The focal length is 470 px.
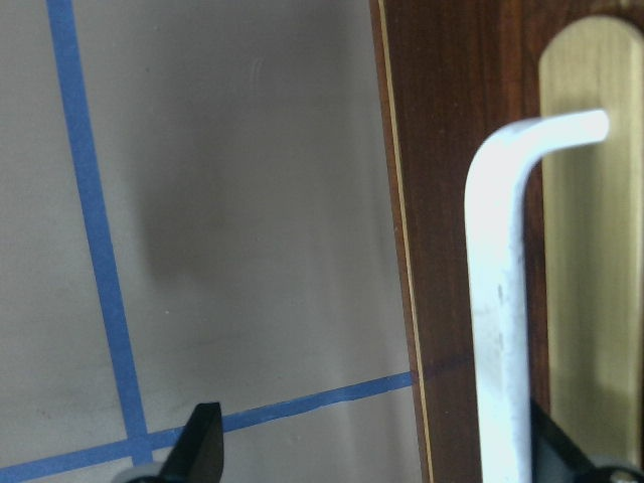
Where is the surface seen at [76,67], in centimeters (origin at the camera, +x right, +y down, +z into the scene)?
(-11.2, -7.9, 21.0)

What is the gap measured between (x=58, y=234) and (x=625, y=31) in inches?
8.98

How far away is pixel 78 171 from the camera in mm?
217

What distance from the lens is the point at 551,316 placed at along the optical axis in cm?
14.8

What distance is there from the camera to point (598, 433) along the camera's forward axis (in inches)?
5.42

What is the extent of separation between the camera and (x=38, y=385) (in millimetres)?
226

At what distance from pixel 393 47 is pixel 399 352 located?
0.174 m

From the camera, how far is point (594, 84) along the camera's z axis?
0.118m

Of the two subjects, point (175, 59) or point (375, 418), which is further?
point (375, 418)

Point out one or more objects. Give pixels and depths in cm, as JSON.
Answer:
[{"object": "drawer", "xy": [474, 252], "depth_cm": 12.0}]

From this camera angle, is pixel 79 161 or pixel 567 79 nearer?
pixel 567 79

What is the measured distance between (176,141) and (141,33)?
0.165 ft

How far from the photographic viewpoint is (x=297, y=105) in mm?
243

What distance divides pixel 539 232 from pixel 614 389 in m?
0.049

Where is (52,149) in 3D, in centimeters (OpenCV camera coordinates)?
(-12.4, -4.3, 21.2)

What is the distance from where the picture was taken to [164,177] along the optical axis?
22.9 centimetres

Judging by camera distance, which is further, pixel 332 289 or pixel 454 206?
pixel 332 289

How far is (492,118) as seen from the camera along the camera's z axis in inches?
6.73
